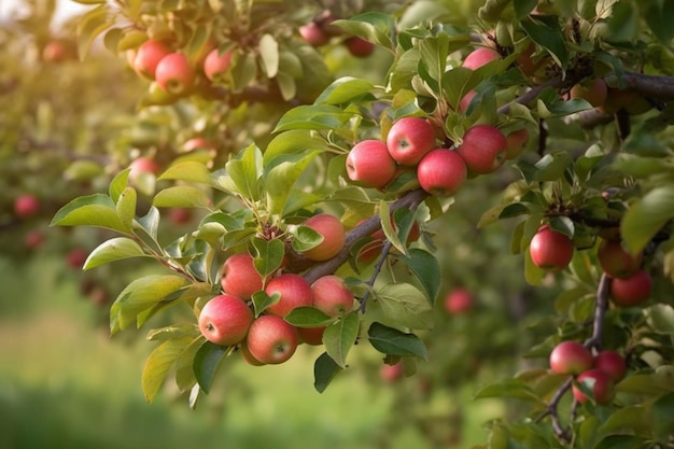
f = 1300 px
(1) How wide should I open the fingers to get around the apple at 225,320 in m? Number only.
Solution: 0.07
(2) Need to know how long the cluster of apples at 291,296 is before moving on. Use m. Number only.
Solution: 0.20
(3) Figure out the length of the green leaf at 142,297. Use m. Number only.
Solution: 0.10
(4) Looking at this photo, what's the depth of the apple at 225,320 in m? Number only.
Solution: 1.57
